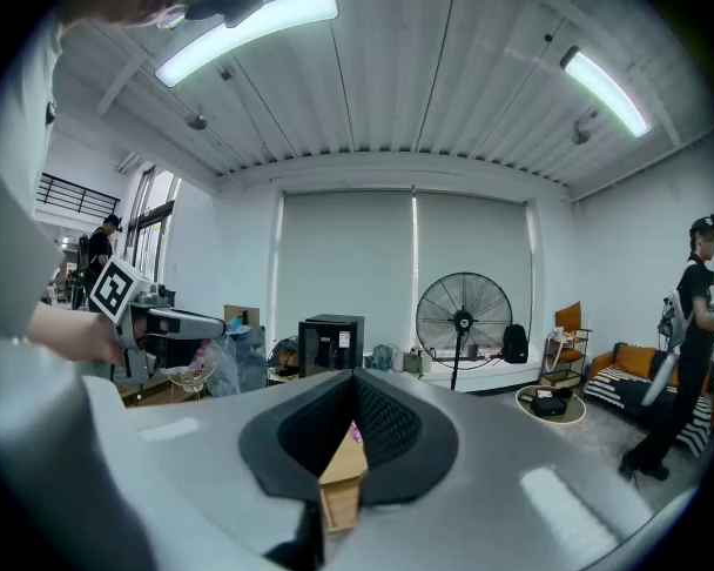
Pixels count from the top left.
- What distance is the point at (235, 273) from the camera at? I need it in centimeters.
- It's roughly 199.6 centimeters from the lens.
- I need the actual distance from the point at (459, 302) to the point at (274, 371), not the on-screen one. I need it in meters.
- Close to 1.767 meters.
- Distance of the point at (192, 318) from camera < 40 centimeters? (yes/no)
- Yes.
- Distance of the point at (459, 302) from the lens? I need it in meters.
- The camera is 1.314 meters from the point at (459, 302).
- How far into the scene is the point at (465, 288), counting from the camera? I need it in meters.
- Depth: 1.275 meters.
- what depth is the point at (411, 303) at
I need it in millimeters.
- The depth is 2019 millimeters.
